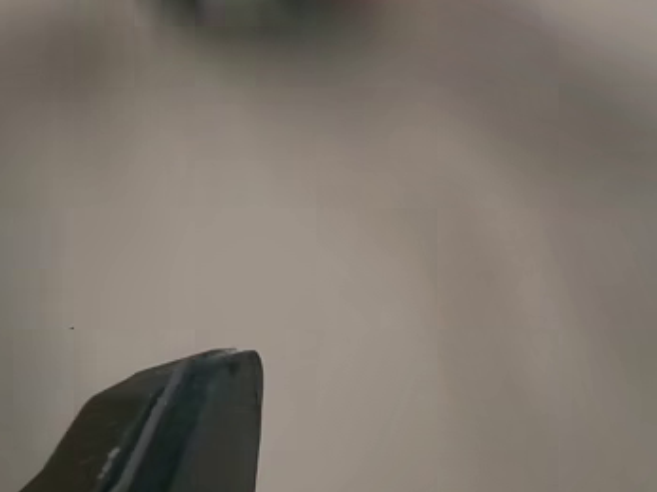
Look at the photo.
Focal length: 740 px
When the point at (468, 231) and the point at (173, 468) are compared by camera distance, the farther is the point at (468, 231).
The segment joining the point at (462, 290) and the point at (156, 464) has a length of 6 inches.
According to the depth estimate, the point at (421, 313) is 8 inches from the camera.
